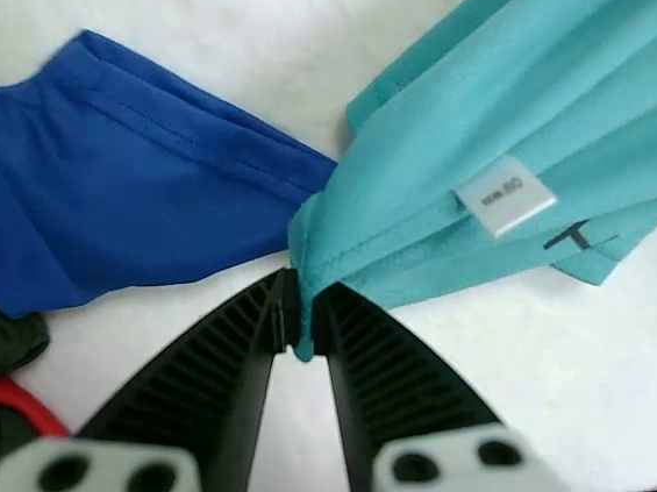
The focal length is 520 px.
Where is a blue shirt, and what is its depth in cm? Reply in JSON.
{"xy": [109, 201], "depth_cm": 18.2}
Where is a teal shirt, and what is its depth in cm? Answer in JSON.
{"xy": [515, 97], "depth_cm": 13.5}
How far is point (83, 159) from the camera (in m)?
0.183
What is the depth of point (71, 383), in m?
0.221
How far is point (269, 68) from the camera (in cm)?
17.8
